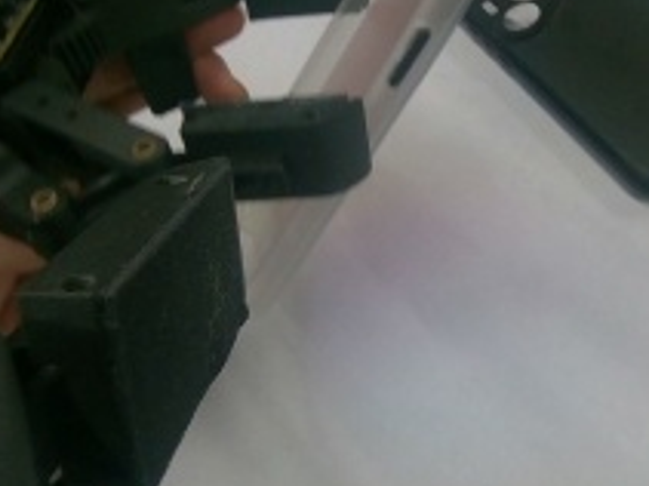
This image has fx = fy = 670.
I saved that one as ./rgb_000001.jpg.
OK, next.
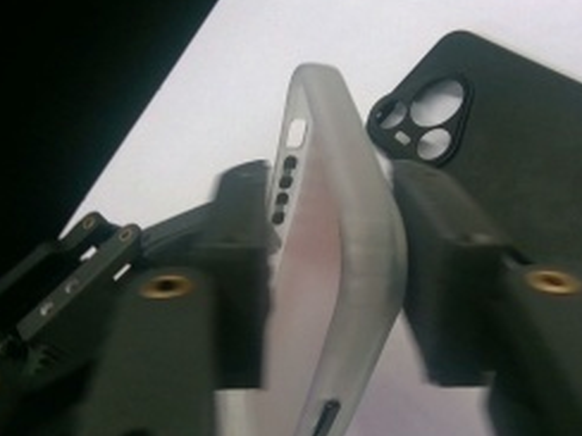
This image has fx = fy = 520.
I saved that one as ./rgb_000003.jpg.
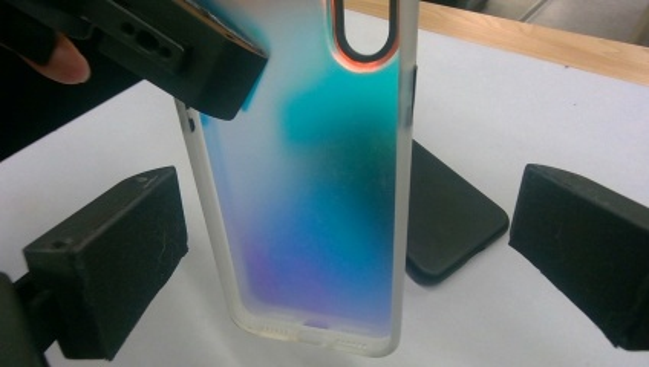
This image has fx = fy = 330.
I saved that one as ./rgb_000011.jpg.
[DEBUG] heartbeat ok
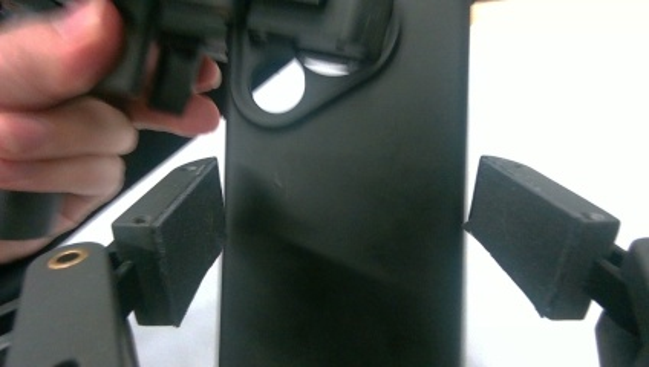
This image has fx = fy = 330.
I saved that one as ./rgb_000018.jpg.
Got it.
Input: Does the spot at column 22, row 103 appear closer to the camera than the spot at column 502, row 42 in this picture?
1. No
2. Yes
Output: 2
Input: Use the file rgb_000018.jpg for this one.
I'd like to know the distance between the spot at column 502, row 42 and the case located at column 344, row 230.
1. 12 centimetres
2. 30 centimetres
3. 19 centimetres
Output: 2
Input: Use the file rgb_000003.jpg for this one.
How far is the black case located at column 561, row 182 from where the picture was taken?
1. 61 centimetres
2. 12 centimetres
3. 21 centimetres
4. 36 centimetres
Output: 3
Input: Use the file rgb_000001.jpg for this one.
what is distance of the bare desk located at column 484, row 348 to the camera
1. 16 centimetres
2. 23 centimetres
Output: 2
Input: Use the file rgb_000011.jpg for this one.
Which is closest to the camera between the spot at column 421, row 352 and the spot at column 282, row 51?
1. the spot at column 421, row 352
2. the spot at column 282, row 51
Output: 2
